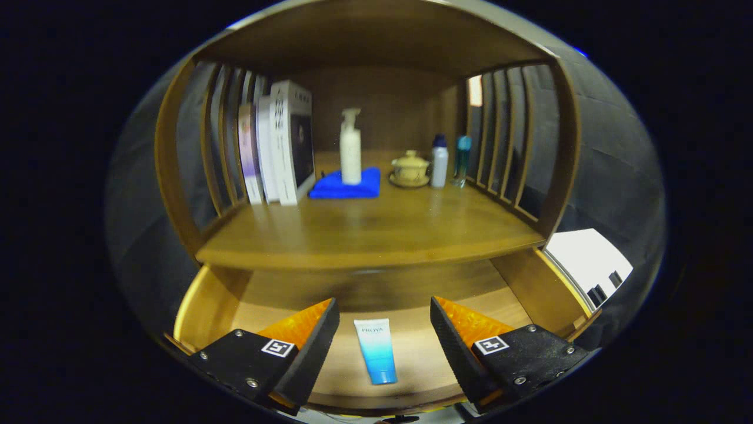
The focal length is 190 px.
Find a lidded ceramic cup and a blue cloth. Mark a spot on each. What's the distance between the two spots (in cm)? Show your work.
Lidded ceramic cup: pixel (410, 168), depth ~ 37.2 cm
Blue cloth: pixel (346, 192), depth ~ 35.2 cm
Gap in the image plane ~ 13.9 cm
Depth gap = 37.2 - 35.2 = 2.0 cm
Total distance = sqrt(gap in the image plane**2 + depth gap**2) = sqrt(13.9**2 + 2.0**2) = 14.0 cm
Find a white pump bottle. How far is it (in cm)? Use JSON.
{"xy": [350, 146], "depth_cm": 34.9}
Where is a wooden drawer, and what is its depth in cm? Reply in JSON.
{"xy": [529, 288], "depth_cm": 22.0}
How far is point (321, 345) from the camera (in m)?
0.087
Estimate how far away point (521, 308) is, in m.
0.221
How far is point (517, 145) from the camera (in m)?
0.269
